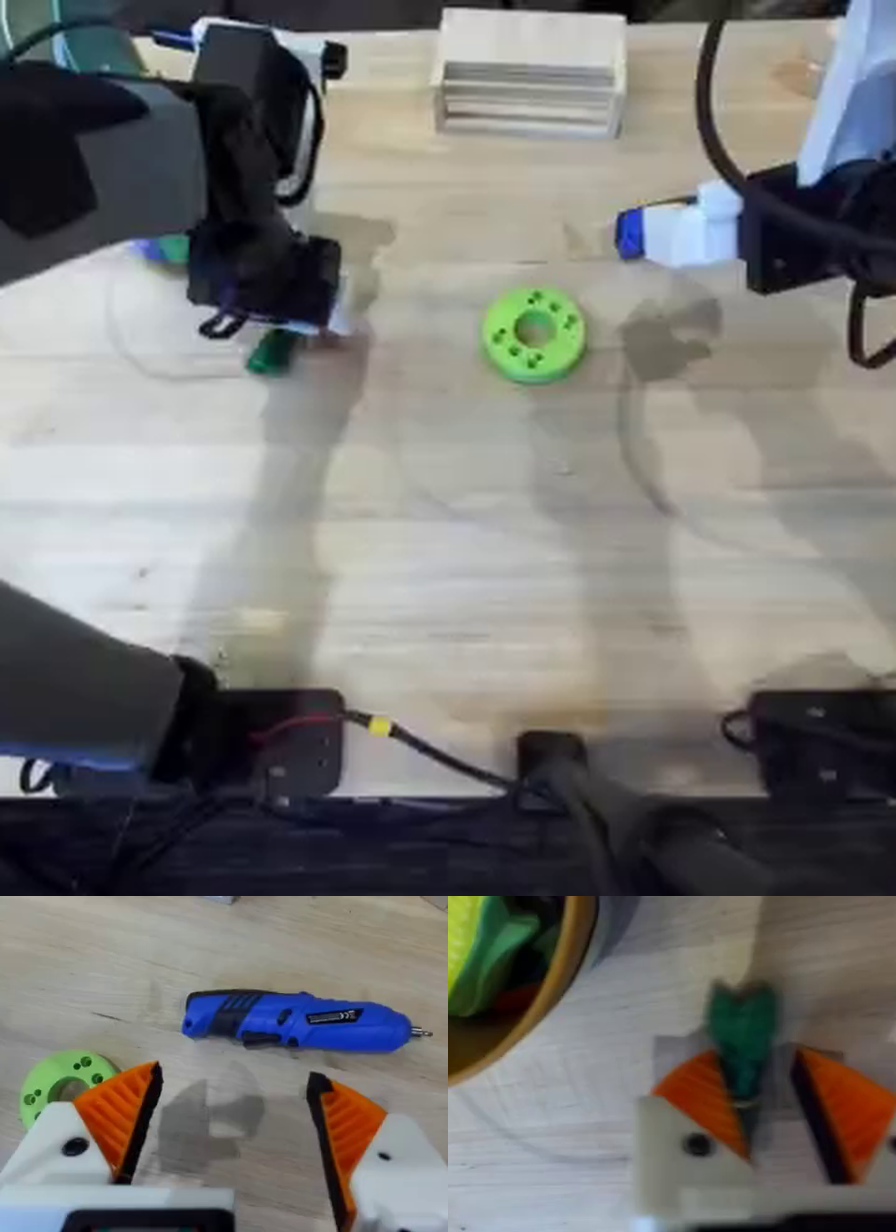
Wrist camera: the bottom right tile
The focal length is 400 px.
i need the depth for the bucket seen at x=565, y=978
Roughly is fine.

0.11 meters

Please estimate the real-world length of the vegetable seen at x=742, y=1039, taking its longest visible dimension. Roughly is fine.

0.06 meters

Could you tell me whether the vegetable seen at x=742, y=1039 would fit into a gap 0.069 meters wide?

yes

please estimate depth for the vegetable seen at x=742, y=1039
Roughly is fine.

0.19 meters

